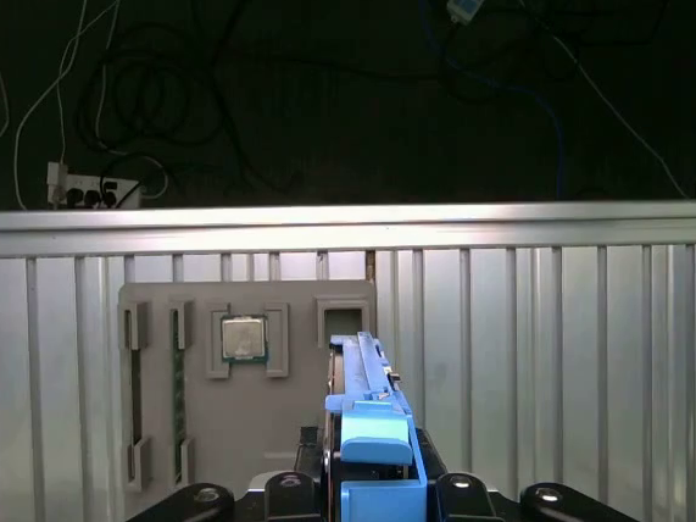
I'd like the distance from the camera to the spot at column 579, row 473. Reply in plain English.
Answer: It's 41.7 centimeters away.
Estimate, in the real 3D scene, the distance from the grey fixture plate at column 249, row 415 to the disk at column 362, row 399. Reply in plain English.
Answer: My estimate is 27.0 centimeters.
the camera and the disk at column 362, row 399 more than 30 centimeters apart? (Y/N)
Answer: N
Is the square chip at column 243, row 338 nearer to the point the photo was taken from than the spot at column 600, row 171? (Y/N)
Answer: Y
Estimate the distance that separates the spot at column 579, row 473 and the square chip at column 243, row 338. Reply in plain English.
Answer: About 31.1 centimeters.
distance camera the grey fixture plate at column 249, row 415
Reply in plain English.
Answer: That's 38.9 centimeters.
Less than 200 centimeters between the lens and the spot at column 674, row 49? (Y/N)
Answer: Y
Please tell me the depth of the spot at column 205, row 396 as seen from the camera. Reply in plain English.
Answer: Estimated at 38.7 centimeters.
